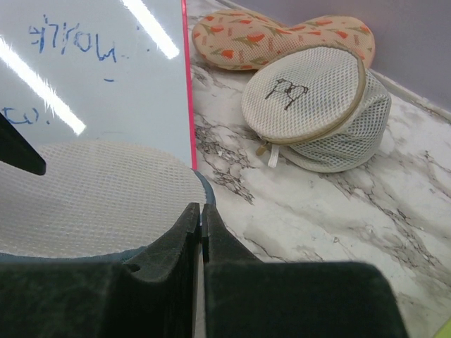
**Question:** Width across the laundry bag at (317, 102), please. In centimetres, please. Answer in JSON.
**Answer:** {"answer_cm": 15.6}

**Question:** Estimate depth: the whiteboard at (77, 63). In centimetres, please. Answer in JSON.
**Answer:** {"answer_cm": 37.7}

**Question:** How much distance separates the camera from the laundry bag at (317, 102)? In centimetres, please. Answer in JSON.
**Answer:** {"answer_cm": 35.4}

